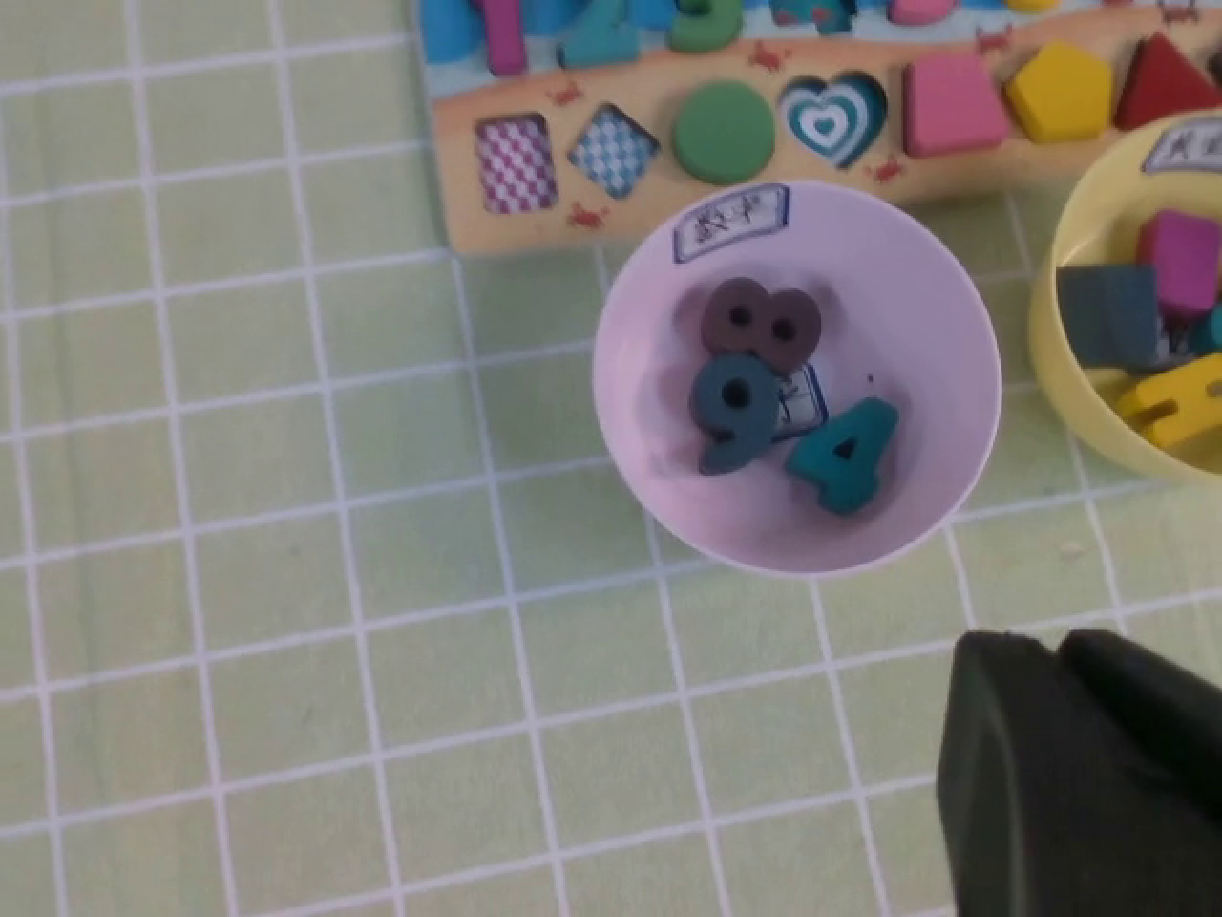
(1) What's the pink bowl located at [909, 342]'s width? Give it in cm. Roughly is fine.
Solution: 12cm
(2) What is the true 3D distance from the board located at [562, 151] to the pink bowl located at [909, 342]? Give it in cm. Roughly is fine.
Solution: 13cm
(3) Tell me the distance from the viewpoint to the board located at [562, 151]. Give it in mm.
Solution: 387mm
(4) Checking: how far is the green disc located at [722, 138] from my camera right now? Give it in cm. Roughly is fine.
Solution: 39cm
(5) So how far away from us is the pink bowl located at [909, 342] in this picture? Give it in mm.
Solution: 366mm
